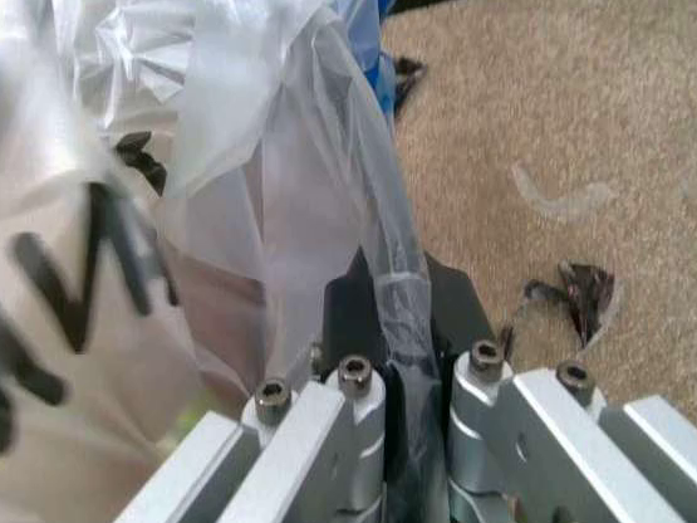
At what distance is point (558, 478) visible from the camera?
0.070 metres

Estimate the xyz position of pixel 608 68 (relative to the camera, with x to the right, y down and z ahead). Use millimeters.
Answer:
(222, -123, 348)

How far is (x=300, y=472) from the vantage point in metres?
0.066

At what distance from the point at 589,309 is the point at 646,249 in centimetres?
5.3

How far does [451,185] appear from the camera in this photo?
1.231ft

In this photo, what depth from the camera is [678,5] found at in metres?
0.337

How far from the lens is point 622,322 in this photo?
302mm

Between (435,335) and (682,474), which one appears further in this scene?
(435,335)

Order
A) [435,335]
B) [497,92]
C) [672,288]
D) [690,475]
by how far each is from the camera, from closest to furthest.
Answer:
[690,475], [435,335], [672,288], [497,92]

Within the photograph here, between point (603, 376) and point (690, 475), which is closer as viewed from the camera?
point (690, 475)

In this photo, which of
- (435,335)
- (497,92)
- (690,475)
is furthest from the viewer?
(497,92)

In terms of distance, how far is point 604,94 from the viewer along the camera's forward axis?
13.56 inches

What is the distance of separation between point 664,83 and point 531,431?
36.1 centimetres

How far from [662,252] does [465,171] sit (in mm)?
156

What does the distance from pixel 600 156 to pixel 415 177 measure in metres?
0.154

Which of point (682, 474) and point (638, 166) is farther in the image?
point (638, 166)

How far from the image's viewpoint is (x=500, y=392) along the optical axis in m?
0.086

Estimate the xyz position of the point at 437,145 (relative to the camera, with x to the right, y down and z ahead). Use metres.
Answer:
(0.085, -0.083, 0.389)

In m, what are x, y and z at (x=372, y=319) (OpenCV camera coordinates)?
(0.006, 0.011, 0.104)

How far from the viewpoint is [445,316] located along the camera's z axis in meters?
0.104

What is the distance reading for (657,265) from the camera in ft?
0.994

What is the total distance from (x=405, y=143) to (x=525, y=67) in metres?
0.120
